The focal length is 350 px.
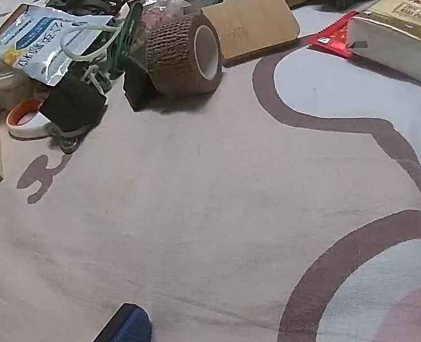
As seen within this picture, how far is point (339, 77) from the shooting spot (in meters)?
0.172

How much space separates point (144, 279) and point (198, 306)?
2.2 centimetres

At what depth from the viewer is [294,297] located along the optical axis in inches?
3.85

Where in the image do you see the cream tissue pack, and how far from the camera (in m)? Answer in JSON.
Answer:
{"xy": [403, 42], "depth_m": 0.153}

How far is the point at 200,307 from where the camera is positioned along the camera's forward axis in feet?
0.334

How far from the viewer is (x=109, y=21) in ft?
0.741

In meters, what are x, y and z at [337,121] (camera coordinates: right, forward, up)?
(0.055, 0.147, 0.023)

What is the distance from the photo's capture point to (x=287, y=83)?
17.6cm

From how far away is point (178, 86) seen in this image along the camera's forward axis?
0.562 feet

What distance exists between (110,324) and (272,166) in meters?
0.083

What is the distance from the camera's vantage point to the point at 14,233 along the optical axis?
141 mm

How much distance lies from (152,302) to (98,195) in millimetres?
57

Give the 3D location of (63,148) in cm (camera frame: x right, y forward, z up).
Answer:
(-8.0, 17.7, 1.3)

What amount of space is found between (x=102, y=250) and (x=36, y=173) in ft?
0.238

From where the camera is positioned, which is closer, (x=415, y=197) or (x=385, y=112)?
(x=415, y=197)

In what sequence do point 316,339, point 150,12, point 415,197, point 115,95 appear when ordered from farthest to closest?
point 150,12 → point 115,95 → point 415,197 → point 316,339

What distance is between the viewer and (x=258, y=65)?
194 millimetres

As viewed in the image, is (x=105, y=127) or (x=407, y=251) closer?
(x=407, y=251)
